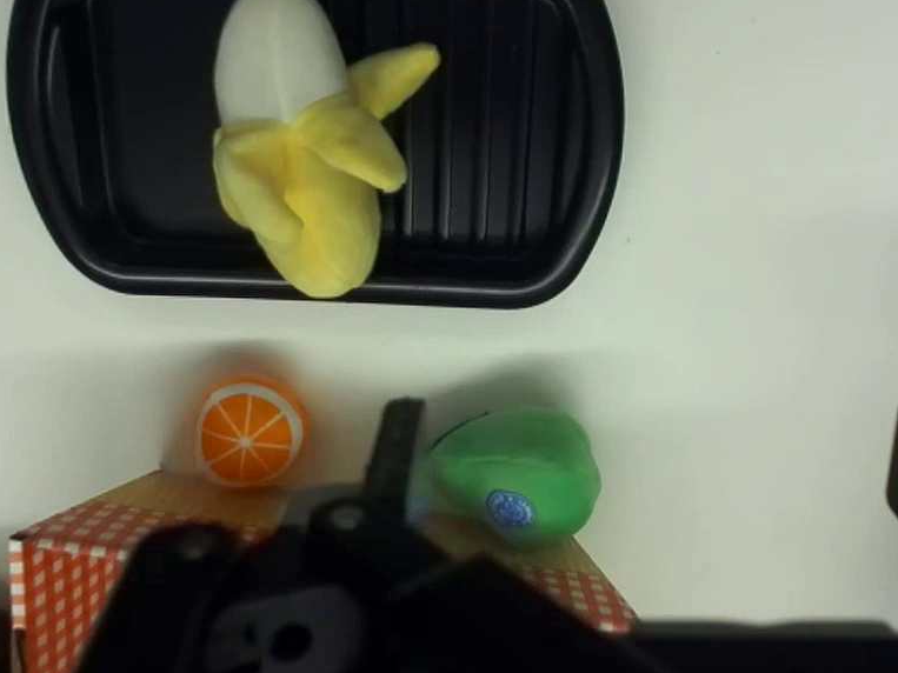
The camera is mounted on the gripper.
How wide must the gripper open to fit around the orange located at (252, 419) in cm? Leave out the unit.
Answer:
5.0
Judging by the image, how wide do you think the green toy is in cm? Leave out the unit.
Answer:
8.0
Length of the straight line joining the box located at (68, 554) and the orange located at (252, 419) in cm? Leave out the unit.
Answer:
9.9
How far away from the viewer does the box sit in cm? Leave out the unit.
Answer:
38.6
